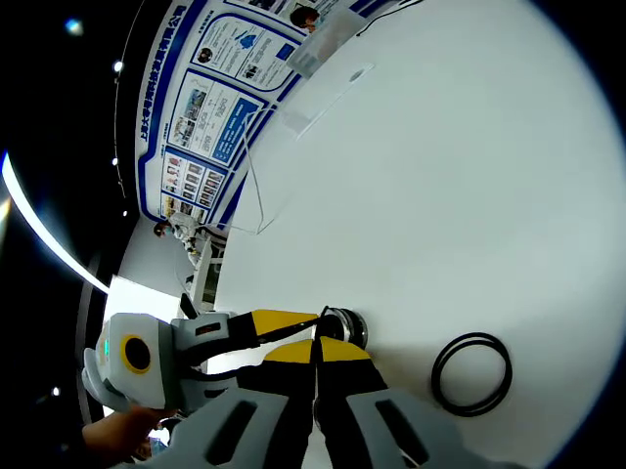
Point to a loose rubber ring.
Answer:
[472,373]

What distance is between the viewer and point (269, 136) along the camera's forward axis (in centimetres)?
88.3

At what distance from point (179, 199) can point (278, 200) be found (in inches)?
142.77

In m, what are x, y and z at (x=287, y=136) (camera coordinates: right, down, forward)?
(-0.090, -0.318, 0.560)

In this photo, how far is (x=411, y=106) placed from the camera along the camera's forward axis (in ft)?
0.55

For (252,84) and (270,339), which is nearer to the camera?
(270,339)

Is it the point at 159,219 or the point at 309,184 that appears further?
the point at 159,219

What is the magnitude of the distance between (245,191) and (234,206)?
281.3 cm

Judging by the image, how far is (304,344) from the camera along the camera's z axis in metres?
0.10

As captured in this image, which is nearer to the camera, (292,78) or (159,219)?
(292,78)

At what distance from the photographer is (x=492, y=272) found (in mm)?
80

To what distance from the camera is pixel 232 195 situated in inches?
122.57

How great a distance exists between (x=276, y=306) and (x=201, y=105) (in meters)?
2.52

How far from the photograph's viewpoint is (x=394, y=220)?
0.15 m

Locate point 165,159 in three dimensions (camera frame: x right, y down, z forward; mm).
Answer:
(-2234, -1215, 2272)

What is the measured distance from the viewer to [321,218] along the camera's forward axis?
24.1 cm

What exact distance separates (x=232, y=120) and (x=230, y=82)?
0.50 m

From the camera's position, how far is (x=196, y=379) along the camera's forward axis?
116 mm
